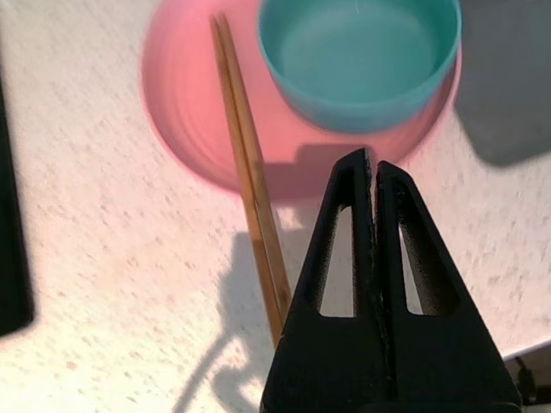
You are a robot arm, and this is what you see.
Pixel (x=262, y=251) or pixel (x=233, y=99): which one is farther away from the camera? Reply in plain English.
Farther: pixel (x=233, y=99)

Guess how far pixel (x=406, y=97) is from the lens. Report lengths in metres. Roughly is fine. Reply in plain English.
About 0.26 meters.

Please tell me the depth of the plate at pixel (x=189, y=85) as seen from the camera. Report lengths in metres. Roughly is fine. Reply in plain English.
The plate at pixel (x=189, y=85) sits about 0.33 meters away.

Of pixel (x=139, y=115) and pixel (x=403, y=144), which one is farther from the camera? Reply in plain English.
Pixel (x=139, y=115) is farther.

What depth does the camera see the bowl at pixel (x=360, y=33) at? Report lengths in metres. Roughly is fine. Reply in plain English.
The depth is 0.32 meters.

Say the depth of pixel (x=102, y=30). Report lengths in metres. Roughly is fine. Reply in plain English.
It's about 0.37 meters away.

